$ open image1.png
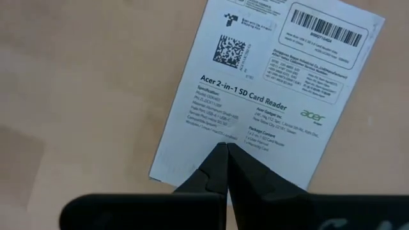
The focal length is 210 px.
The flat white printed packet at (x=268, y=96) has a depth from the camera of 99 mm.
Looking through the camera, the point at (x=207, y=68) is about 95 mm away.
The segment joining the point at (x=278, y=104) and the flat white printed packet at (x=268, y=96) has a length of 7 mm.
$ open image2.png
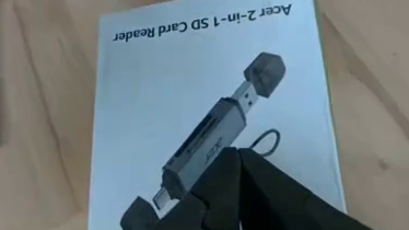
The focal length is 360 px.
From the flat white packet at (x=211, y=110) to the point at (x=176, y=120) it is 14 mm.
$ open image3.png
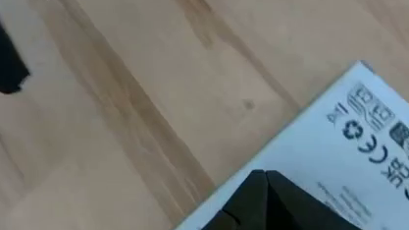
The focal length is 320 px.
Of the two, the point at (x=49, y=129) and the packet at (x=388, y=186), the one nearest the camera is the packet at (x=388, y=186).
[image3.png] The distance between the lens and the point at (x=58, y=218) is 153 mm.
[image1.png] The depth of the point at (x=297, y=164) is 103 mm.
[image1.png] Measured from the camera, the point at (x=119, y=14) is 87 mm away.
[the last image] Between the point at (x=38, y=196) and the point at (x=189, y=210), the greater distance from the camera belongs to the point at (x=38, y=196).
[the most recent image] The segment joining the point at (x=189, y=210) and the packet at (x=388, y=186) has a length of 78 mm.
